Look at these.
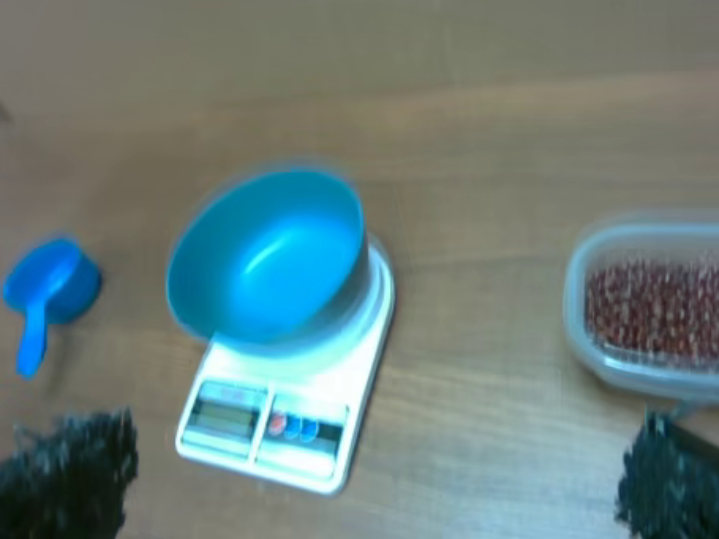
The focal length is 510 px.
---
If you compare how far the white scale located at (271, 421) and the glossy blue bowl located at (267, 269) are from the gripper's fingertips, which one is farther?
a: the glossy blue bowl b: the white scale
a
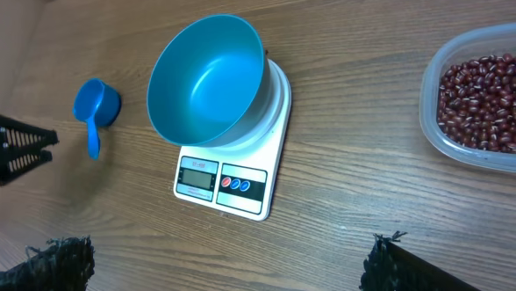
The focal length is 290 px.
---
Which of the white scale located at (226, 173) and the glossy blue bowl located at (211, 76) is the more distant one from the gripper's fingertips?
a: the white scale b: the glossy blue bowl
b
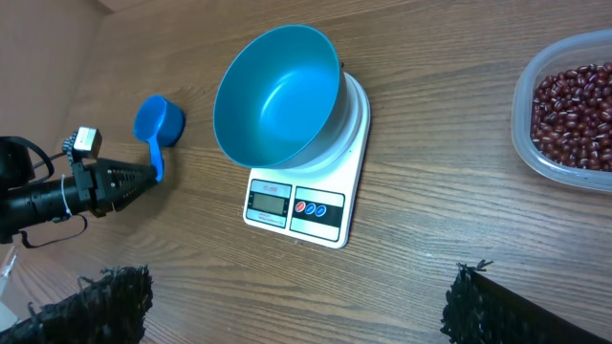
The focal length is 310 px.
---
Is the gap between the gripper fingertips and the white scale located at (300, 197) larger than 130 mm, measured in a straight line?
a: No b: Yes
b
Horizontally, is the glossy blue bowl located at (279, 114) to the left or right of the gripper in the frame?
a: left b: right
a
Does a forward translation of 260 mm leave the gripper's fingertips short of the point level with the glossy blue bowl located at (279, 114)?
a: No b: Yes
b
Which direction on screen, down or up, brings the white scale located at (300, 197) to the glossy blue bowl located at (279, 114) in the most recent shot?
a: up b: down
a
